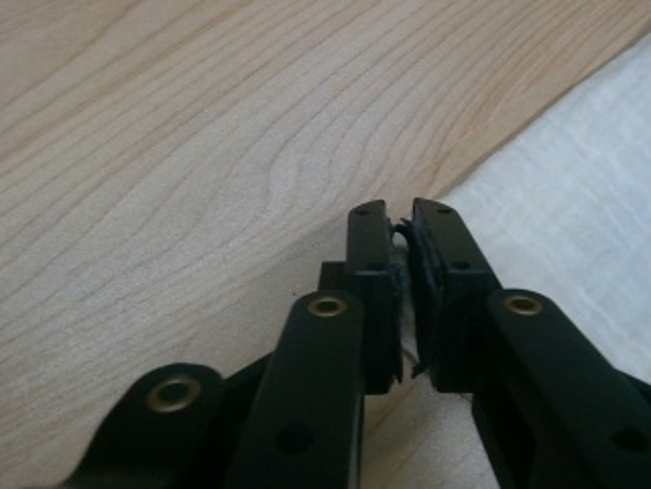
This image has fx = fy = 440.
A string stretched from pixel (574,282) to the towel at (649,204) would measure 0.034 m.
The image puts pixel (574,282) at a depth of 0.110 m.
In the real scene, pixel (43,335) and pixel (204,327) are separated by 0.036 m, point to point.
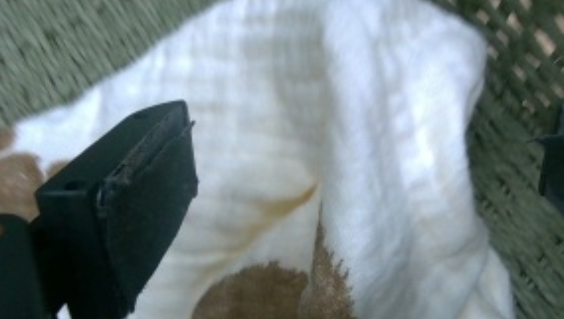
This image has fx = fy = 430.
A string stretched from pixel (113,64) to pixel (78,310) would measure 0.120 m.
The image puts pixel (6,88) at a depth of 0.171 m.
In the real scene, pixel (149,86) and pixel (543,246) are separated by 0.152 m, point to point.
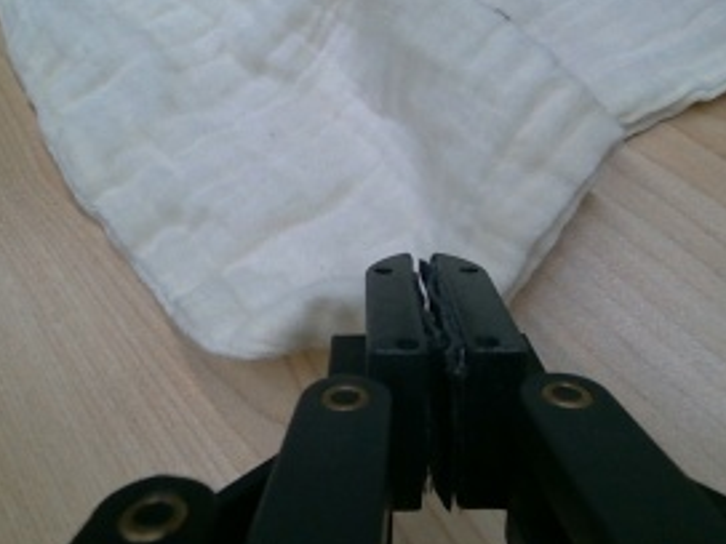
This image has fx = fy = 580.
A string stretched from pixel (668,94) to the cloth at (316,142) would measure 0.090 m.
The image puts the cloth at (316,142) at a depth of 0.144 m.
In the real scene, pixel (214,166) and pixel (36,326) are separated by 0.058 m, point to point.
